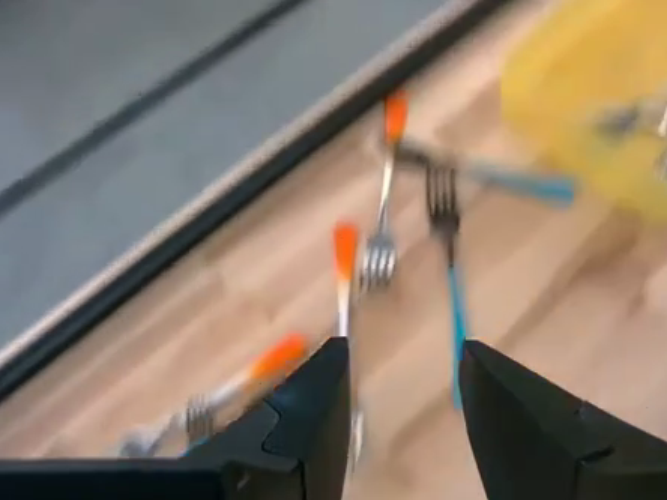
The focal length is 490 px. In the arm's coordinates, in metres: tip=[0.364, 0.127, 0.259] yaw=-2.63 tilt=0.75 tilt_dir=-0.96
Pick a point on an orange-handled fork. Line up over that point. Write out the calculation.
Orange-handled fork: pixel (346, 278)
Going straight down, the gripper lands at: (410, 440)
Error right in the image ≈ -0.047 m
Error up in the image ≈ 0.126 m
Image right, in the arm's axes = (cos(yaw), sin(yaw)) = (cos(-2.63), sin(-2.63)) = (-0.872, -0.490)
Image up, in the arm's axes = (-sin(yaw), cos(yaw)) = (0.490, -0.872)
Move = error right × image right + error up × image up = -0.047 × (-0.872, -0.490) + 0.126 × (0.490, -0.872) = (0.103, -0.087) m
Goal = tip + move = (0.364, 0.127) + (0.103, -0.087) = (0.467, 0.040) m
Distance to move = √(0.103² + (-0.087)²) = 0.135 m
Lined up before moving (within 0.02 m)? 0.135 ≥ 0.02, so no
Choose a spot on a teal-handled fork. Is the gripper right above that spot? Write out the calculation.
Teal-handled fork: pixel (449, 257)
Going straight down, the gripper lands at: (410, 440)
Error right in the image ≈ 0.038 m
Error up in the image ≈ 0.139 m
Image right, in the arm's axes = (cos(yaw), sin(yaw)) = (cos(-2.63), sin(-2.63)) = (-0.872, -0.490)
Image up, in the arm's axes = (-sin(yaw), cos(yaw)) = (0.490, -0.872)
Move = error right × image right + error up × image up = 0.038 × (-0.872, -0.490) + 0.139 × (0.490, -0.872) = (0.035, -0.140) m
Goal = tip + move = (0.364, 0.127) + (0.035, -0.140) = (0.399, -0.013) m
Distance to move = √(0.035² + (-0.140)²) = 0.144 m
Lined up (within 0.02 m)? 0.144 ≥ 0.02, so no
